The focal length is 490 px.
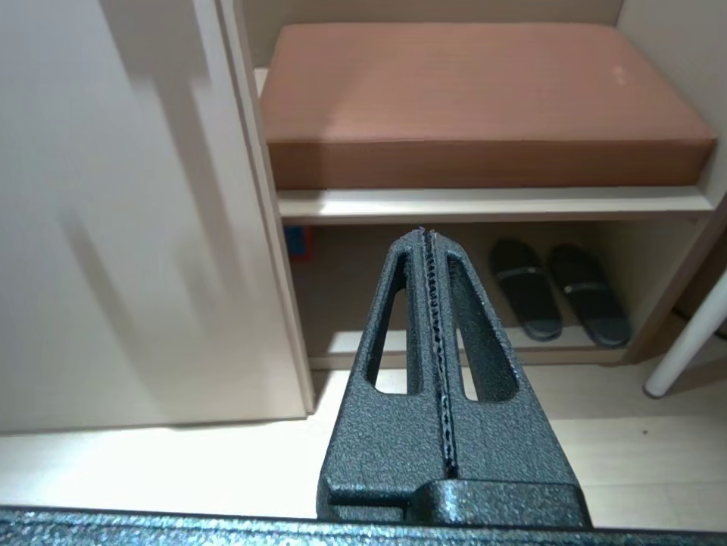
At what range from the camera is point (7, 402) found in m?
0.87

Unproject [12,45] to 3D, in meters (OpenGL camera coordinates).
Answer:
(-0.314, 0.204, -0.444)

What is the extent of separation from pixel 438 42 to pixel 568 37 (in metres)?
0.26

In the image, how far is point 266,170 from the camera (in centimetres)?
56.5

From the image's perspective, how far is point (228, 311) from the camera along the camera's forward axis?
2.345 ft

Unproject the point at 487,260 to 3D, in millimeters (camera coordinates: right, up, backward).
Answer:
(287, 29, -1126)

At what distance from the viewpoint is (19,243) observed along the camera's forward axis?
0.61m

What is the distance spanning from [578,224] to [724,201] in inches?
18.19

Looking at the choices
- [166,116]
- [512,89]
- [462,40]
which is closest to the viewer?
[166,116]

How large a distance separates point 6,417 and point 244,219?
677 mm

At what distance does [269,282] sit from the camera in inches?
26.65

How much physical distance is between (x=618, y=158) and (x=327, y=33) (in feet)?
1.90

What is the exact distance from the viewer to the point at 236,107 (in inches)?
19.43

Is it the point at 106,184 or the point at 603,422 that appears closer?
the point at 106,184

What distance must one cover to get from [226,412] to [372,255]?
18.36 inches

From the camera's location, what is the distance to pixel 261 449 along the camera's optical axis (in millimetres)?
916

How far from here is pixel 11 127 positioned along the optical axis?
500 mm

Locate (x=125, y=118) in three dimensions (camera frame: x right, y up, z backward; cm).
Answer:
(-24.0, 15.6, -49.9)

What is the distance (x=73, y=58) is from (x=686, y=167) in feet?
2.65

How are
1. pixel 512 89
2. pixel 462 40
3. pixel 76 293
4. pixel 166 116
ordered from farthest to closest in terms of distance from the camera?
pixel 462 40 → pixel 512 89 → pixel 76 293 → pixel 166 116

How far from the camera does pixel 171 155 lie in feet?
1.74

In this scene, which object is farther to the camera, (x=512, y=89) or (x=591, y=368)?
(x=591, y=368)

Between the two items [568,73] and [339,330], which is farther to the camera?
[339,330]
